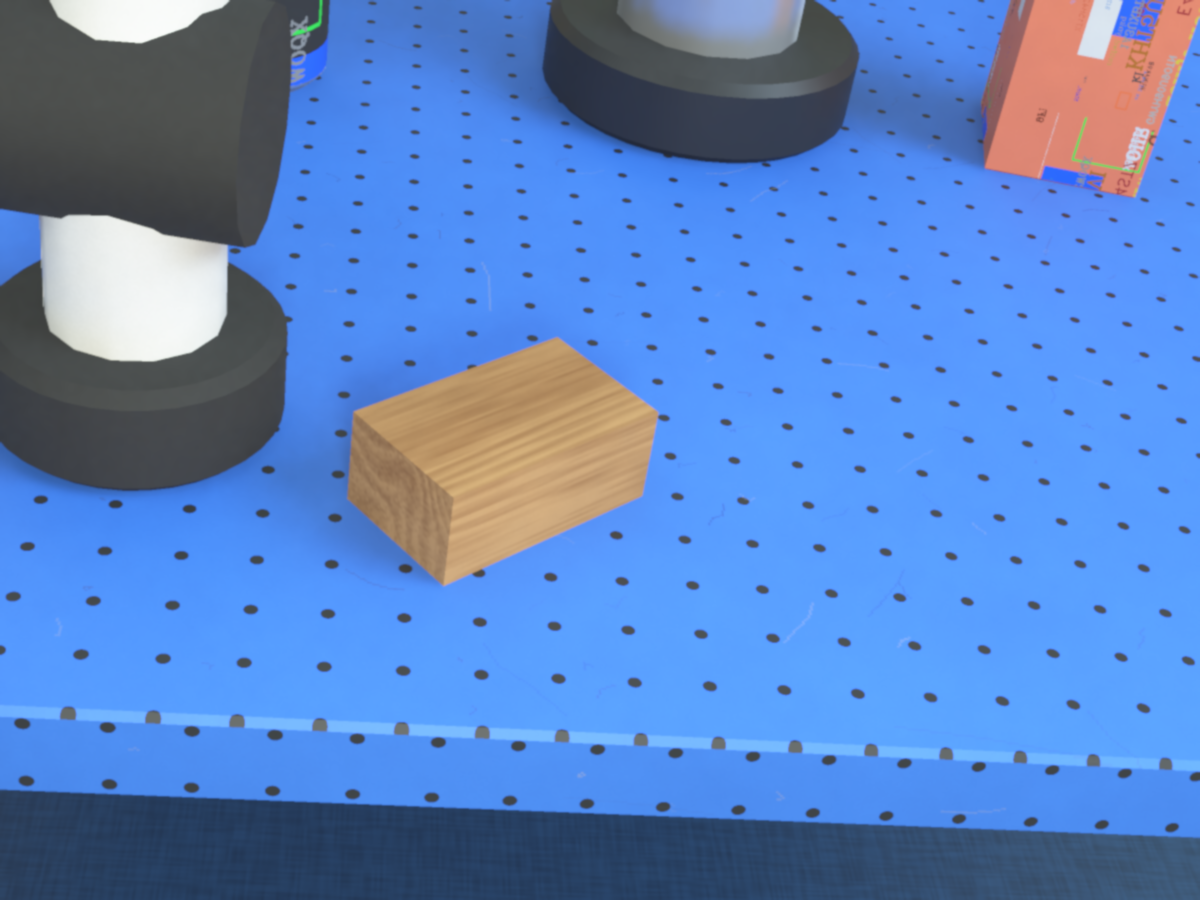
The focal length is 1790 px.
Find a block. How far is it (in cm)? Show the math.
Pixel: (499, 457)
Edges: (364, 514), (632, 393)
Size in the image = sqrt((632 - 364)^2 + (514 - 393)^2) = 294 px
Physical size: about 8.6 cm
Depth = focal length * physical size / size in the image = 1790 * 8.6 / 294 = 52.4 cm
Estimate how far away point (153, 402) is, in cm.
49.1
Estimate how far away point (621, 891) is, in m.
1.22
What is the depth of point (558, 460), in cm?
50.2
